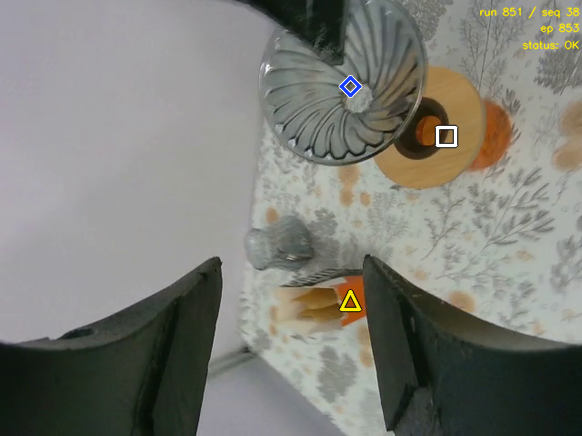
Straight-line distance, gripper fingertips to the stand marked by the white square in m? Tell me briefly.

Approximately 0.257 meters.

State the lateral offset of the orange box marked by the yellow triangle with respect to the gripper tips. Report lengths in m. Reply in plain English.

0.077 meters to the right to line up with the orange box marked by the yellow triangle.

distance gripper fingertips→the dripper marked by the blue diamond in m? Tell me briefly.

Approximately 0.179 meters.

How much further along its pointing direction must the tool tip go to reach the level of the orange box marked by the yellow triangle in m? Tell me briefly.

0.150 meters in the pointing direction.

